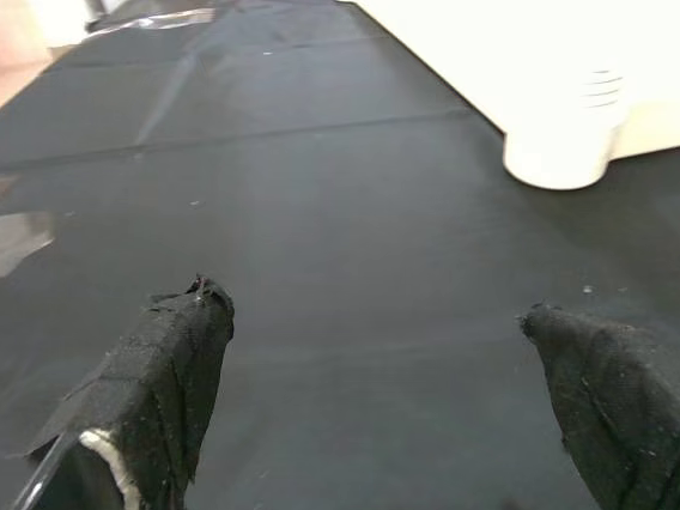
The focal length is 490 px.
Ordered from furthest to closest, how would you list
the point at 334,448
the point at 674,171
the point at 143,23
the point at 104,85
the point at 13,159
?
1. the point at 143,23
2. the point at 104,85
3. the point at 13,159
4. the point at 674,171
5. the point at 334,448

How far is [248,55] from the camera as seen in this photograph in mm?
516

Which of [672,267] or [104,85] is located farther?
[104,85]

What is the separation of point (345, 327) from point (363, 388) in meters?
0.033

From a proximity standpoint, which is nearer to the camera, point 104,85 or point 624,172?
point 624,172

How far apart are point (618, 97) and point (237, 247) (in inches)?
8.66

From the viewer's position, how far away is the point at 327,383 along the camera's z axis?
0.653 feet

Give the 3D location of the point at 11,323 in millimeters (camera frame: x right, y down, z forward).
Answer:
(-163, 34, 243)

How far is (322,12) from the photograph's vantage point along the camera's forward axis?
62.4 centimetres

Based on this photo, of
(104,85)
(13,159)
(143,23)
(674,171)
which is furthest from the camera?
(143,23)

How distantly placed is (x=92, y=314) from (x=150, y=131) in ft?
0.670

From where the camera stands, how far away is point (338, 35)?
54.3 cm

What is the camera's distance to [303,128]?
37.7cm

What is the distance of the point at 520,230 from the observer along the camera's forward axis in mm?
258

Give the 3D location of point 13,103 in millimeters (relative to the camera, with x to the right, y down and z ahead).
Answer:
(-312, -145, 466)

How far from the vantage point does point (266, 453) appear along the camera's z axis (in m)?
0.179

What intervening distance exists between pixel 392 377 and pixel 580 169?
16.7 centimetres

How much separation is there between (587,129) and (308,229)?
0.161m

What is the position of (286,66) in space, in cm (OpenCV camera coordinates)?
(-5.3, -18.8, 48.2)

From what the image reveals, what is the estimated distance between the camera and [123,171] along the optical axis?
350mm

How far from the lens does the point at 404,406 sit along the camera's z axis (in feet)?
0.614

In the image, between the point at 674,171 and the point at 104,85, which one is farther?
the point at 104,85

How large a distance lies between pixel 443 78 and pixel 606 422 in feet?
1.269
